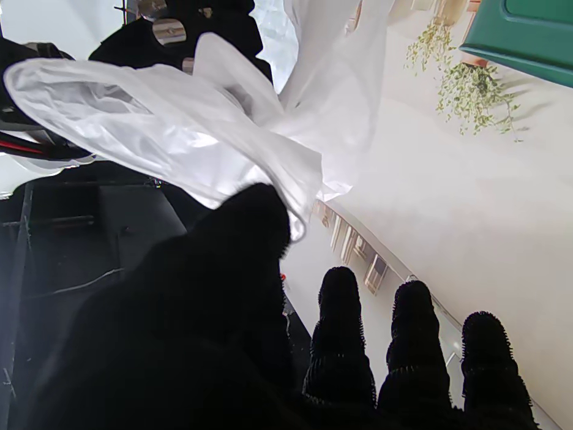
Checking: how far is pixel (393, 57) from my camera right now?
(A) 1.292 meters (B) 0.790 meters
(B) 0.790 meters

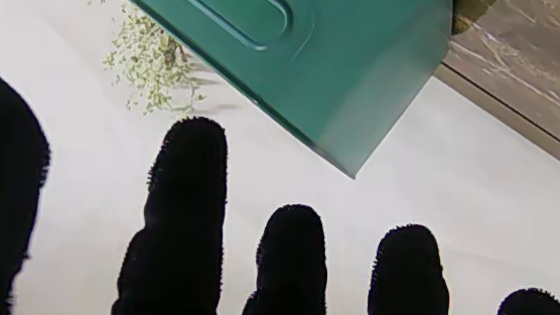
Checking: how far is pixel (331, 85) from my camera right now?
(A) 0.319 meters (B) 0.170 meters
(A) 0.319 meters

